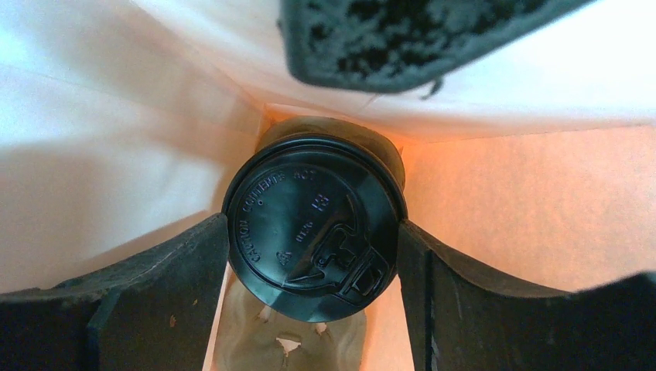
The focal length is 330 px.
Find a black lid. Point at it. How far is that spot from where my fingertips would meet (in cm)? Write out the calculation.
Where the fingertips would meet: pixel (311, 223), depth ≈ 14.9 cm
Black lid: pixel (315, 212), depth ≈ 14.4 cm
Forward = object depth − fingertip depth = 14.4 − 14.9 = -0.5 cm
Right of the fingertips ≈ 0.2 cm
Down from the fingertips ≈ -0.6 cm
Distance = √(forward² + right² + down²) = √((-0.5)² + 0.2² + (-0.6)²) = 0.8 cm
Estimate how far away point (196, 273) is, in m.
0.111
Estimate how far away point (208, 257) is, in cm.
12.2
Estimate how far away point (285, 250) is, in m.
0.146
